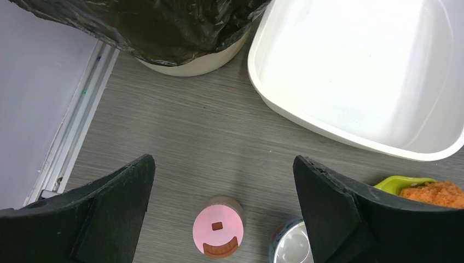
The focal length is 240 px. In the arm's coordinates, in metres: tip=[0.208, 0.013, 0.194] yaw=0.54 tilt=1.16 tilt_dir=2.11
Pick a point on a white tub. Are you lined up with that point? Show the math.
White tub: at (357, 60)
Spot straight below the gripper: (227, 184)
Error right in the picture ≈ 0.207 m
Error up in the picture ≈ 0.195 m
Picture right, in the arm's axes = (cos(yaw), sin(yaw)) = (cos(0.54), sin(0.54)) = (0.858, 0.514)
Picture up, in the arm's axes = (-sin(yaw), cos(yaw)) = (-0.514, 0.858)
Move = error right * picture right + error up * picture up = 0.207 * (0.858, 0.514) + 0.195 * (-0.514, 0.858) = (0.077, 0.274) m
Target = tip + move = (0.208, 0.013) + (0.077, 0.274) = (0.285, 0.287) m
Distance to move = sqrt(0.077^2 + 0.274^2) = 0.285 m
Lined up (within 0.02 m)? 0.285 >= 0.02, so no
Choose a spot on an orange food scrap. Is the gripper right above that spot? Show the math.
Orange food scrap: at (442, 194)
Spot straight below the gripper: (227, 184)
Error right in the picture ≈ 0.260 m
Error up in the picture ≈ -0.015 m
Picture right, in the arm's axes = (cos(yaw), sin(yaw)) = (cos(0.54), sin(0.54)) = (0.858, 0.514)
Picture up, in the arm's axes = (-sin(yaw), cos(yaw)) = (-0.514, 0.858)
Move = error right * picture right + error up * picture up = 0.260 * (0.858, 0.514) + (-0.015) * (-0.514, 0.858) = (0.231, 0.121) m
Target = tip + move = (0.208, 0.013) + (0.231, 0.121) = (0.439, 0.134) m
Distance to move = sqrt(0.231^2 + 0.121^2) = 0.261 m
Lined up (within 0.02 m)? 0.261 >= 0.02, so no
